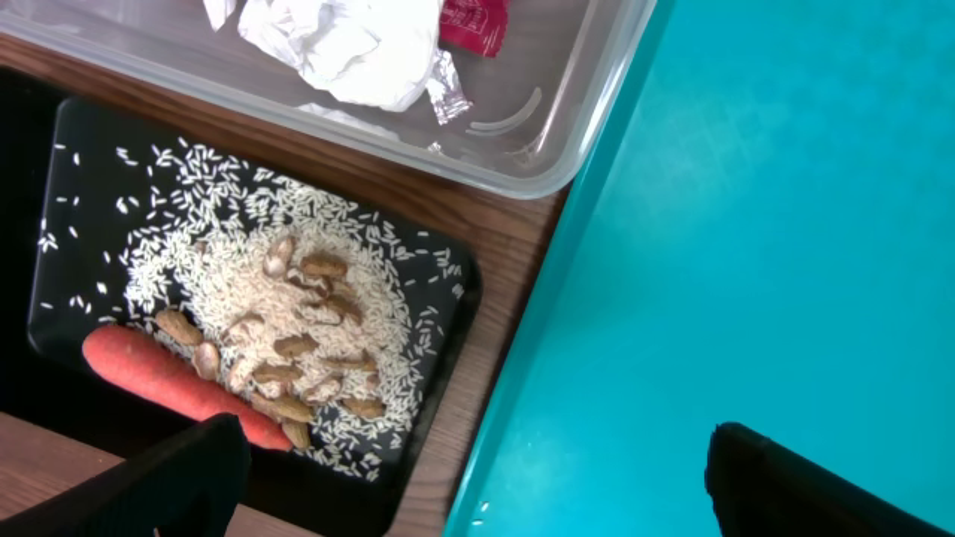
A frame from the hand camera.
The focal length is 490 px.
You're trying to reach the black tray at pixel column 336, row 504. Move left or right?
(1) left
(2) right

1

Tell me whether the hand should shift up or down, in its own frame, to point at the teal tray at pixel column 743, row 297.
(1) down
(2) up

1

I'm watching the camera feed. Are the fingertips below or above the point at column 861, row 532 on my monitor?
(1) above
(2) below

1

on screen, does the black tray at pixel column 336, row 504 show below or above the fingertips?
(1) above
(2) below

2

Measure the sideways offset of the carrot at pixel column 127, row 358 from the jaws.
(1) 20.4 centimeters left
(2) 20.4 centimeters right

1

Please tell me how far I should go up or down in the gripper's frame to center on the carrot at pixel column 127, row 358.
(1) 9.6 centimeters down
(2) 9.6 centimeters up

1

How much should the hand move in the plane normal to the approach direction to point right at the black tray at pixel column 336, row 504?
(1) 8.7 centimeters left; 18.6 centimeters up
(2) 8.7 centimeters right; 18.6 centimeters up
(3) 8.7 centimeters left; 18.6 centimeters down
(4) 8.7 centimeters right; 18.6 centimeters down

3

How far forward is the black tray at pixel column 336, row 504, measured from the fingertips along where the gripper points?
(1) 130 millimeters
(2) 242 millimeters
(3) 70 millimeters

1

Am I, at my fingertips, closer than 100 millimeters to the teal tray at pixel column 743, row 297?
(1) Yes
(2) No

2

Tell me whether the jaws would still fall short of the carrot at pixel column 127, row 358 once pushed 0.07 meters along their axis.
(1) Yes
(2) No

1

